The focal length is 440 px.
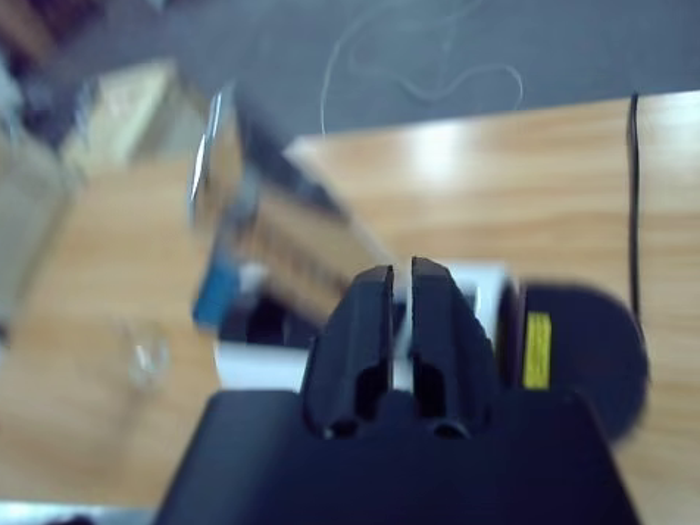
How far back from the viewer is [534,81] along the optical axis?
1.58 metres

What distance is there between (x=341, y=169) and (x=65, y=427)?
549 mm

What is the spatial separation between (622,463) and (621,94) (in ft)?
4.78

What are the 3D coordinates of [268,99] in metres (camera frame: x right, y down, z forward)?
(-0.397, -0.804, 2.284)

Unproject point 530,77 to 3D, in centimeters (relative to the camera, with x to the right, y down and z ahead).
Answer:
(66.6, -68.6, 160.3)

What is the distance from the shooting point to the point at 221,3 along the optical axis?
3016mm

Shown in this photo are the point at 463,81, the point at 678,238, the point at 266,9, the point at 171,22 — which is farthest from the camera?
the point at 171,22

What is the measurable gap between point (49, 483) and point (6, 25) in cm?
418.4

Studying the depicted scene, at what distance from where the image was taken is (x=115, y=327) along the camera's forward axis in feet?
2.34

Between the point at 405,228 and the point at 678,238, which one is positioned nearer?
the point at 678,238

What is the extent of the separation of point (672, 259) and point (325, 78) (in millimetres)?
2006

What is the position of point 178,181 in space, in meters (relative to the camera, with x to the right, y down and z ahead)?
(-0.297, -0.140, 0.813)

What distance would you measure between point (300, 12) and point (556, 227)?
8.201ft

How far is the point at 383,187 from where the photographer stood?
1.958 ft

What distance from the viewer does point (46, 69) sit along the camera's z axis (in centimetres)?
385.7

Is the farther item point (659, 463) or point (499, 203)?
point (499, 203)

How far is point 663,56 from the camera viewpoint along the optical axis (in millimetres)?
1392

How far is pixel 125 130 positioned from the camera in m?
1.42

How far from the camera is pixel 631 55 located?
4.765 feet

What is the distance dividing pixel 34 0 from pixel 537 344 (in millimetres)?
4590

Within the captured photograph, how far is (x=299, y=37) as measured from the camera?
2417 mm

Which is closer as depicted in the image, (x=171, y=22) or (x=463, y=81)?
(x=463, y=81)

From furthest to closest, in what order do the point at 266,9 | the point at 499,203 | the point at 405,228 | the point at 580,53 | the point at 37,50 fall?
the point at 37,50 > the point at 266,9 > the point at 580,53 > the point at 405,228 > the point at 499,203
